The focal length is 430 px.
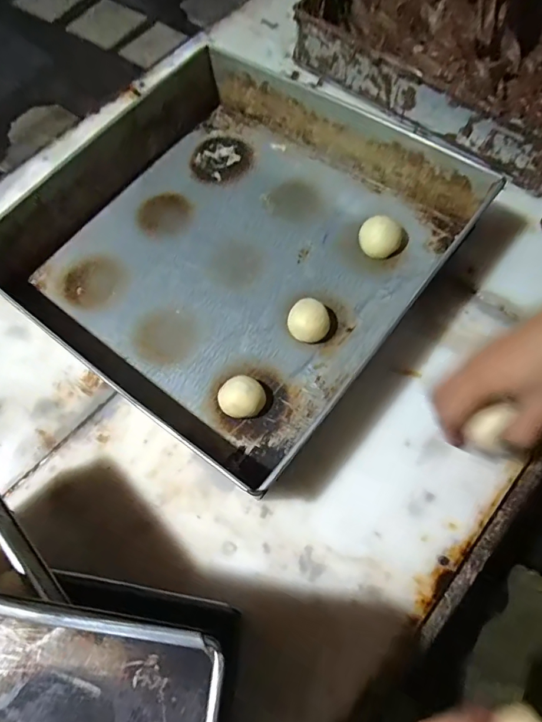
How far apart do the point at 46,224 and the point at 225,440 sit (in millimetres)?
343

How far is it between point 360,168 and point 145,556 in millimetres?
514

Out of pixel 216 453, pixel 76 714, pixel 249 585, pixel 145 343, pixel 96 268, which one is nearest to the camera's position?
pixel 76 714

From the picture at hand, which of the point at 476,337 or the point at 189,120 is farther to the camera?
the point at 189,120

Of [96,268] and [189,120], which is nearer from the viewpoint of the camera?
[96,268]

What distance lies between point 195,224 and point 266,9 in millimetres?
446

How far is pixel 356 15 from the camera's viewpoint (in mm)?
724

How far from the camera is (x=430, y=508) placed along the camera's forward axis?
405 millimetres

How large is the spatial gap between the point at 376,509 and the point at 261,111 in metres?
0.528

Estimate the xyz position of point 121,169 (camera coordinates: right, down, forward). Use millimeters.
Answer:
(-196, -243, 582)

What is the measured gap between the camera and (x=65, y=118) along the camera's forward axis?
217.1cm

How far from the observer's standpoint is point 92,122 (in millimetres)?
653

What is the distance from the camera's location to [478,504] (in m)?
0.406

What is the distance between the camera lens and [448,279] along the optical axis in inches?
20.82

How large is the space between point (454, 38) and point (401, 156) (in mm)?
193

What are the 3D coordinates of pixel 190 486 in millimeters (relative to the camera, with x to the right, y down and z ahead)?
(-80, 126, 414)

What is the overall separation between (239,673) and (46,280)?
47.6 cm

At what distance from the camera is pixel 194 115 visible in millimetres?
644

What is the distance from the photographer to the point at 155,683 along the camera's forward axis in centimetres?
21.8

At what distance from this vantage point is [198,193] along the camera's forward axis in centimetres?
59.2

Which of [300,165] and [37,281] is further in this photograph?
[300,165]

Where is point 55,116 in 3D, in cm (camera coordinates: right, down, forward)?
(-103.8, -114.8, 215.6)

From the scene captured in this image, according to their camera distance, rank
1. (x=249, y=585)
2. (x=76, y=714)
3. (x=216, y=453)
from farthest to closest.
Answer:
(x=216, y=453) > (x=249, y=585) > (x=76, y=714)
